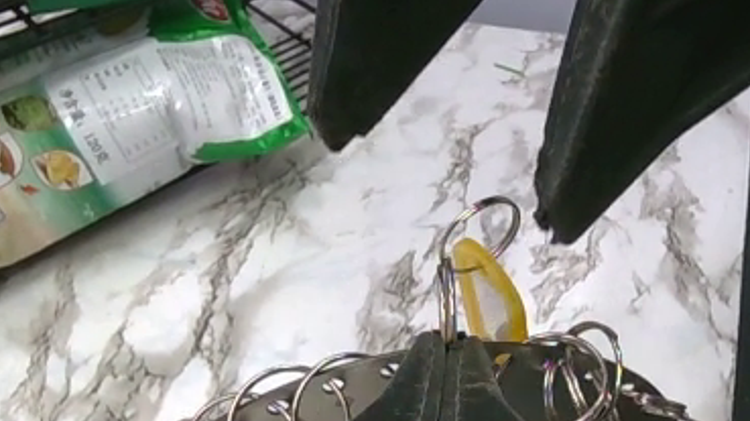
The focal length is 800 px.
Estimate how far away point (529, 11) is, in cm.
74.5
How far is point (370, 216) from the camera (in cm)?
54.2
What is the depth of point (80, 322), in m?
0.477
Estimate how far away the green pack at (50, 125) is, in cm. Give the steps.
Actual span ≈ 10.7 cm
Edge pixels: (18, 53), (94, 220)
Span in pixels = √((94 - 18)² + (220 - 53)²) = 183 px
Distance from the camera = focal length × actual span / span in pixels = 800 × 10.7 / 183 = 46.8 cm
